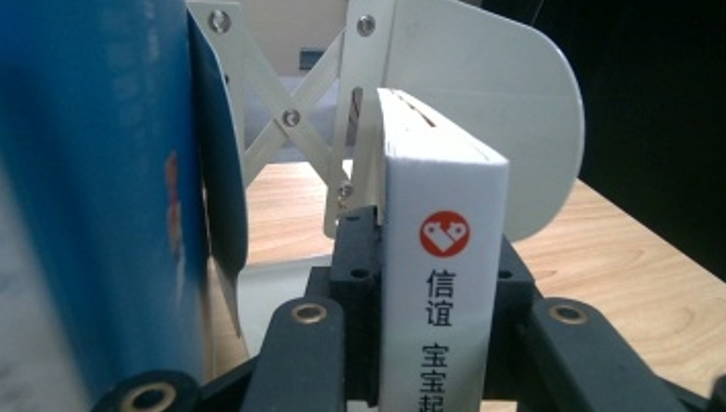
(1) depth check: point x=288, y=134 beyond the expanding rack at x=466, y=105?
Solution: Yes
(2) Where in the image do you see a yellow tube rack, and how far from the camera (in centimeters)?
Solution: I don't see any yellow tube rack in this image.
